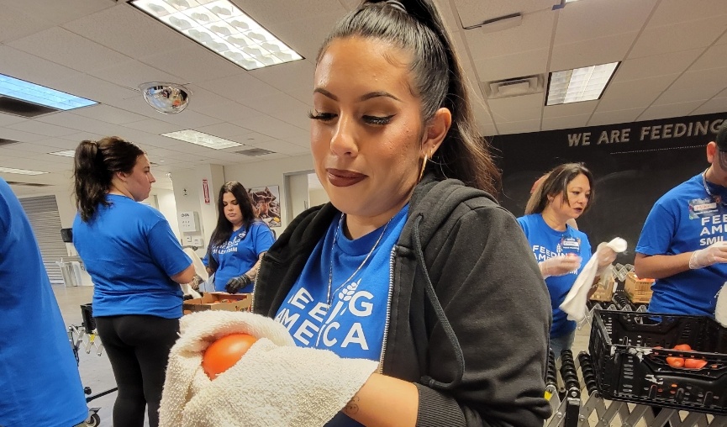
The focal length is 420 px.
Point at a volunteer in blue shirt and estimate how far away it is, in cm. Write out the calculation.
Pixel: (561, 240)
Opposite edges: (558, 356), (561, 165)
Apparent span = sqrt((561 - 558)^2 + (356 - 165)^2) = 191 px
True span ≈ 82.4 cm
Distance from the camera = focal length * true span / apparent span = 420 * 82.4 / 191 = 181.2 cm
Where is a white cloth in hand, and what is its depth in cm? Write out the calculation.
Pixel: (587, 281)
Opposite edges: (568, 319), (617, 237)
Apparent span = sqrt((617 - 568)^2 + (319 - 237)^2) = 96 px
True span ≈ 37.0 cm
Distance from the camera = focal length * true span / apparent span = 420 * 37.0 / 96 = 161.9 cm
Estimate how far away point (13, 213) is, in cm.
98.2
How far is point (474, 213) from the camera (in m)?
0.657
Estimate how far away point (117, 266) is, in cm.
148.7
